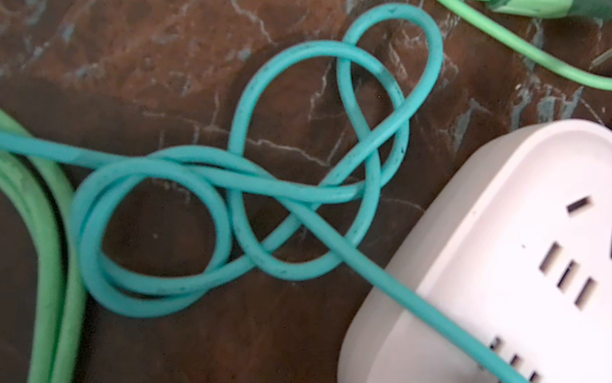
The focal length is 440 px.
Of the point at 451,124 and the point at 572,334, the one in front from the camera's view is the point at 572,334.
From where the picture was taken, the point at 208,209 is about 10.8 centimeters away.
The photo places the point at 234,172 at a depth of 10.9 centimeters.
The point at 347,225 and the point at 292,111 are 3.2 centimeters apart.
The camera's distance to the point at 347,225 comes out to 12.0 centimeters.
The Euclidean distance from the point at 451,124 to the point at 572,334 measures 6.1 centimeters.
